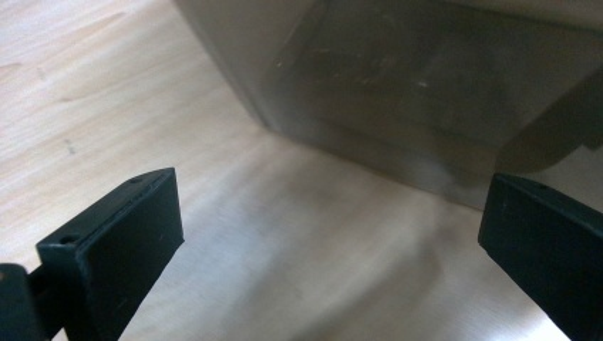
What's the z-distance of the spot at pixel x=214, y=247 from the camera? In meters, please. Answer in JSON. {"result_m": 0.136}
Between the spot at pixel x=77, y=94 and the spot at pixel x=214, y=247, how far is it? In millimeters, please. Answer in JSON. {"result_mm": 134}
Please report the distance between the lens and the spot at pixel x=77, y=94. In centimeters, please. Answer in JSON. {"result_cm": 18.4}
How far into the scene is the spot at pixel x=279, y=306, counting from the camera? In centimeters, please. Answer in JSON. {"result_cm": 12.4}
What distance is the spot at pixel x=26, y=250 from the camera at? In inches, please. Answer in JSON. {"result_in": 5.7}
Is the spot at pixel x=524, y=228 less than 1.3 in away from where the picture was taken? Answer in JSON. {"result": false}
